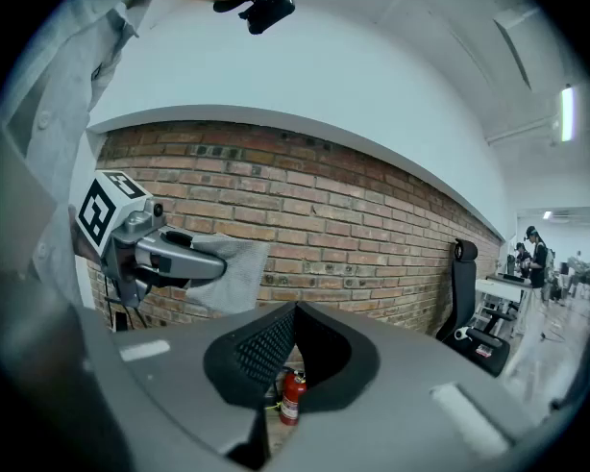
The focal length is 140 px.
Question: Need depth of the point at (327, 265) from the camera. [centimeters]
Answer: The point at (327, 265) sits about 60.6 cm away.

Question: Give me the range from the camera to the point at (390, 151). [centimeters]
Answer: I'd say 49.0 cm.

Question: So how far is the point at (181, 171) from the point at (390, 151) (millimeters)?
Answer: Estimated: 870 mm.

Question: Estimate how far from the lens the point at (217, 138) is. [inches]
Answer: 19.4 in.

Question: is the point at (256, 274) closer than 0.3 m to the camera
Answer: Yes.

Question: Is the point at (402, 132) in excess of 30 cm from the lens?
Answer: Yes.

